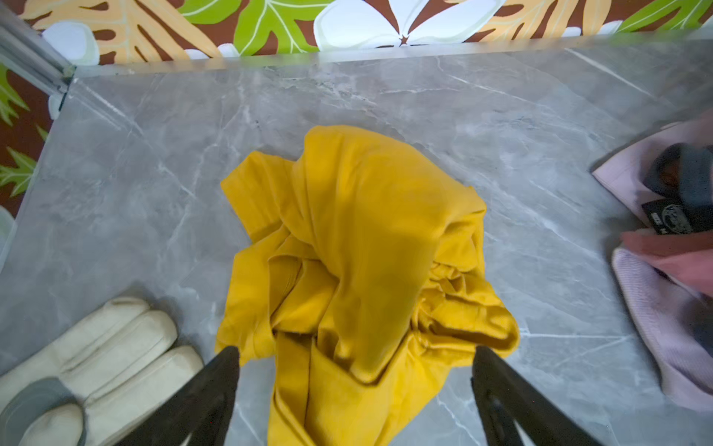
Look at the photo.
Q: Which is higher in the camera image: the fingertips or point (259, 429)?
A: In the camera image, the fingertips appear higher than point (259, 429).
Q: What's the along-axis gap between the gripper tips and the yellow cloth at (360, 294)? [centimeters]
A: About 4.2 cm along the axis.
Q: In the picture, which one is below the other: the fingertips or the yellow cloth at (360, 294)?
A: In the picture, the fingertips are below the yellow cloth at (360, 294).
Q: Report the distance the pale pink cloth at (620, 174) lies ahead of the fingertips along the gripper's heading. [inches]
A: 6.9 in.
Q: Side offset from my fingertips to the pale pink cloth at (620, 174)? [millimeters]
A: 265 mm right to line up with the pale pink cloth at (620, 174).
